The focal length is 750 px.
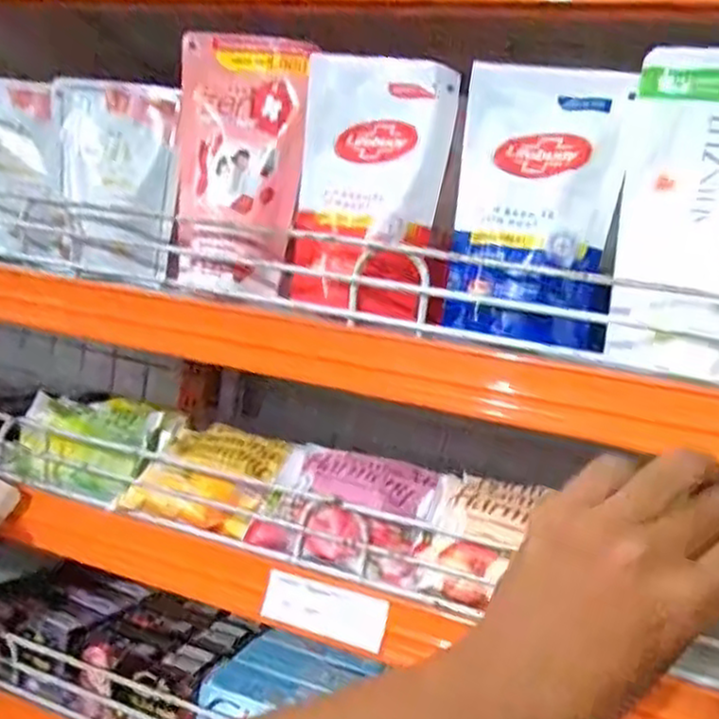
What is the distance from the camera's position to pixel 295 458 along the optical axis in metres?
0.491

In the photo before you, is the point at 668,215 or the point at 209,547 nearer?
the point at 668,215

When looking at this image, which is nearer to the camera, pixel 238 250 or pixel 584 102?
pixel 584 102

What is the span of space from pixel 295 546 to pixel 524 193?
0.792 feet

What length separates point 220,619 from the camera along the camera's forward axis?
0.562 m

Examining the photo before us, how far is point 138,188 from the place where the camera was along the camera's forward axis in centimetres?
47.3

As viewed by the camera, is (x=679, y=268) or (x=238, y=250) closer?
(x=679, y=268)

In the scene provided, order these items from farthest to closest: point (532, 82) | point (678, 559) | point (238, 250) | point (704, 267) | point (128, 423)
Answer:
point (128, 423) → point (238, 250) → point (532, 82) → point (704, 267) → point (678, 559)

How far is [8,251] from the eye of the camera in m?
0.526

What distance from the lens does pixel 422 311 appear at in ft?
1.320

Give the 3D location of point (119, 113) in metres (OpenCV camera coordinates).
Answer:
(-0.153, -0.156, 0.477)

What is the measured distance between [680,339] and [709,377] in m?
0.023

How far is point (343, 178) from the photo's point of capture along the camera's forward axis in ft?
1.431

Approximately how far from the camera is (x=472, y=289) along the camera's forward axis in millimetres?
408

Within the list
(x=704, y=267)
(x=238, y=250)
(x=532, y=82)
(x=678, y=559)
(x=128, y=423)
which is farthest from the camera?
(x=128, y=423)

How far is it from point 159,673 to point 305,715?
24.8 centimetres

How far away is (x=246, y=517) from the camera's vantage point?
0.463 m

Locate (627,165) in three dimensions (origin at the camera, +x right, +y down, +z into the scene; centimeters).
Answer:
(13.6, -9.9, 38.1)

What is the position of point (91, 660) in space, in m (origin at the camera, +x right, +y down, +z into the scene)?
(-0.182, 0.204, 0.507)

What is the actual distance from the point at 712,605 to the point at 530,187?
0.224 m

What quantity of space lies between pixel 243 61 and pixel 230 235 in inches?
4.02

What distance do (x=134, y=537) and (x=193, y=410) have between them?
0.313 m

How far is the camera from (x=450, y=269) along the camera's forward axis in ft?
1.330
